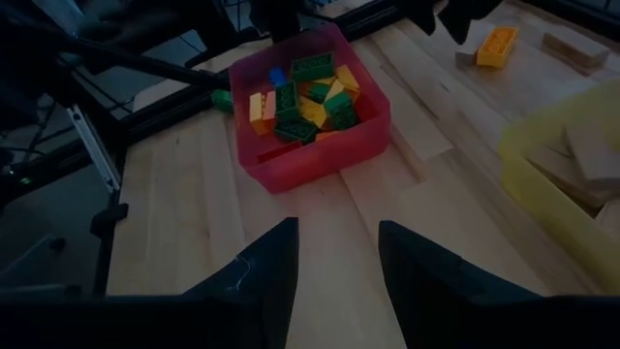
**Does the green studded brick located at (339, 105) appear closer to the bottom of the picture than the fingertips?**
No.

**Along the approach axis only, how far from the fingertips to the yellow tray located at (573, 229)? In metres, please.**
0.120 metres.

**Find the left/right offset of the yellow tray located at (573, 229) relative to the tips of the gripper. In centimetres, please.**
Right by 19.5 centimetres.

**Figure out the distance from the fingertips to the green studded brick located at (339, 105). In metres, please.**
0.295 metres.

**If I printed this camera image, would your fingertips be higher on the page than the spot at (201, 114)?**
No.

